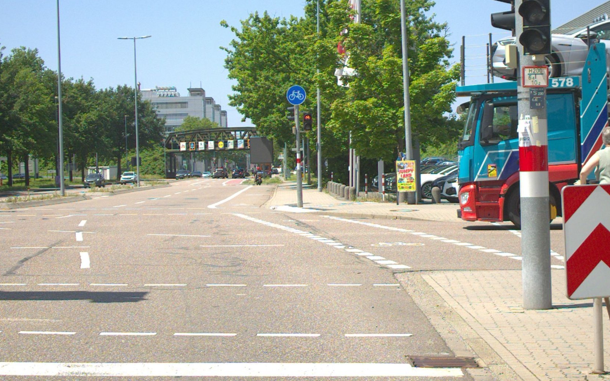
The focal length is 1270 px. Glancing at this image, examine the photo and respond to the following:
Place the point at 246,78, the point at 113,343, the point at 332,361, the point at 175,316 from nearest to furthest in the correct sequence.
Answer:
the point at 332,361
the point at 113,343
the point at 175,316
the point at 246,78

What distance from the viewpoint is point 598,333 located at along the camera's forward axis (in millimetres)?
10862

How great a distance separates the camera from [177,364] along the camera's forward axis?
9.32 m

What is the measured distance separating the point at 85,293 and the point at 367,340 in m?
4.54

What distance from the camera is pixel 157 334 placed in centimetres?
1091

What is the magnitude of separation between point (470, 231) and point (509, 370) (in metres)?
15.8

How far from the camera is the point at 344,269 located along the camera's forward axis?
16.8m

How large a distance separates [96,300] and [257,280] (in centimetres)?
270

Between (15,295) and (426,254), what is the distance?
23.9ft

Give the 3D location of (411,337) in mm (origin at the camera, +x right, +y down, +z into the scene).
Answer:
(901, 1236, 10732)

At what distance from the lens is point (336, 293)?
1403 centimetres

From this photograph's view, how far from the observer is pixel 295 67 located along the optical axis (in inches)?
2884

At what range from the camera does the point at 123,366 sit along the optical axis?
931cm

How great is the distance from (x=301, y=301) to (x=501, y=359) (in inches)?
159

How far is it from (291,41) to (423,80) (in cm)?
3060

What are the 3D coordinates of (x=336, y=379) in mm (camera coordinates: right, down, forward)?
(219, 1303, 8778)

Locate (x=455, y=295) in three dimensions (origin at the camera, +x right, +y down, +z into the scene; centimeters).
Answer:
(164, 114, 1379)

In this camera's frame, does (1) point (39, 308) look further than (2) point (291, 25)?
No

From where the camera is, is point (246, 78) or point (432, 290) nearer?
point (432, 290)

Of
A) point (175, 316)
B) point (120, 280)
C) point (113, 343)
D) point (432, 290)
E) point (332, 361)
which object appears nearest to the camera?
point (332, 361)

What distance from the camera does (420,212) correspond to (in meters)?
32.8

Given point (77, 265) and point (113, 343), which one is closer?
point (113, 343)

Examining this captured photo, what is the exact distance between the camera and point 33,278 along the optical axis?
623 inches
